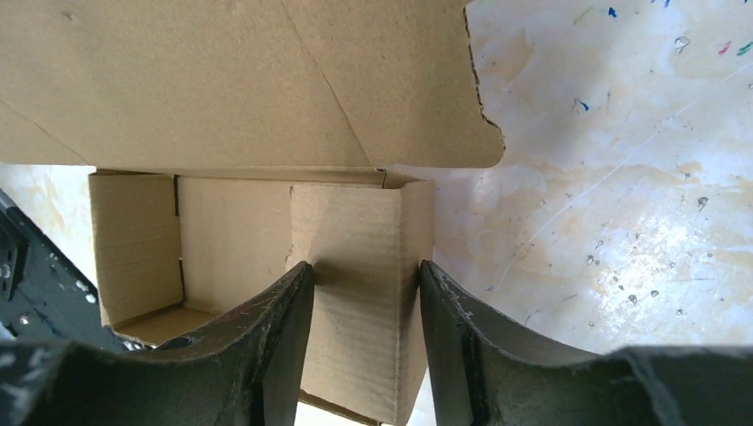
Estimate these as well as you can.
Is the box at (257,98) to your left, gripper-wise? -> Yes
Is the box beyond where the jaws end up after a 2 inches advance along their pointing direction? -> No
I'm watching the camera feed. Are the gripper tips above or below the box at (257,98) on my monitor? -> Below
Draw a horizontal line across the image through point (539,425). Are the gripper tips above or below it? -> Above
